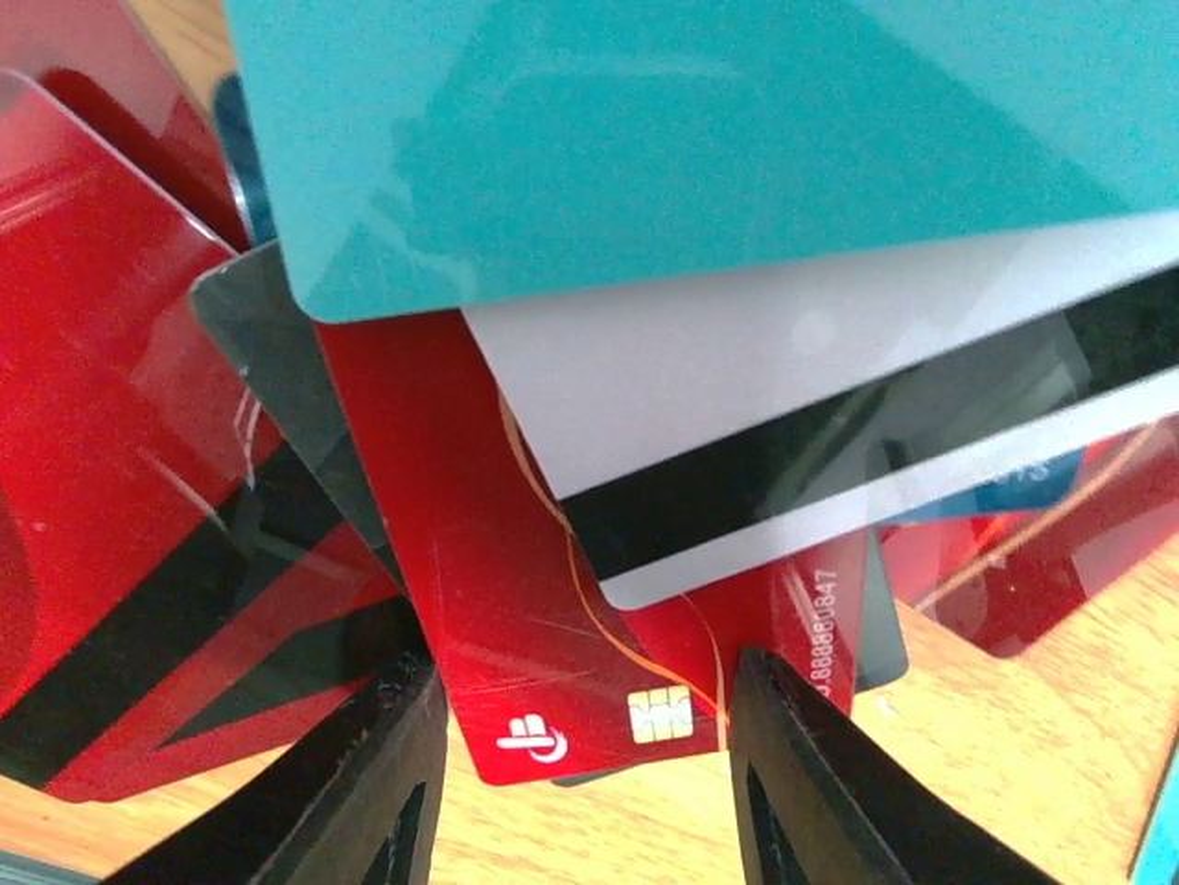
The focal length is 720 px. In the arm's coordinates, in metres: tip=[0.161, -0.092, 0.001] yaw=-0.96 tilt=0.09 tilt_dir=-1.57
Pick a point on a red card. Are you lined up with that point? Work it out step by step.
Red card: pixel (566, 686)
Spot straight below the gripper: (588, 692)
Error right in the picture: about -0.003 m
Error up in the picture: about 0.005 m
Picture right, in the arm's axes = (cos(yaw), sin(yaw)) = (cos(-0.96), sin(-0.96)) = (0.574, -0.819)
Picture up, in the arm's axes = (-sin(yaw), cos(yaw)) = (0.819, 0.574)
Move = error right * picture right + error up * picture up = -0.003 * (0.574, -0.819) + 0.005 * (0.819, 0.574) = (0.002, 0.005) m
Goal = tip + move = (0.161, -0.092) + (0.002, 0.005) = (0.163, -0.087) m
Distance to move = sqrt(0.002^2 + 0.005^2) = 0.005 m
Lined up (within 0.02 m)? 0.005 < 0.02, so yes
